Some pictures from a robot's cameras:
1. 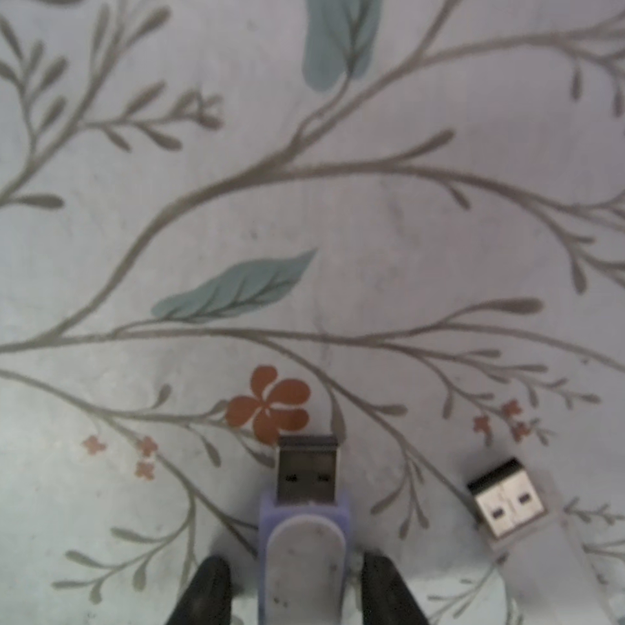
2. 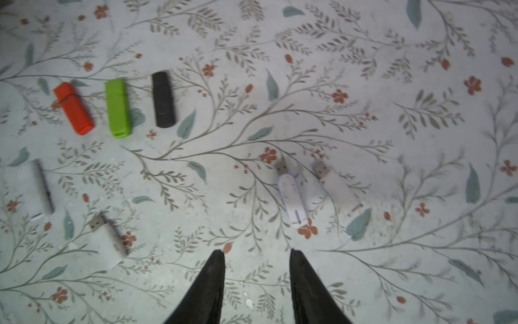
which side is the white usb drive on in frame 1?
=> right
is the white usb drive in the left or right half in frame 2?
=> left
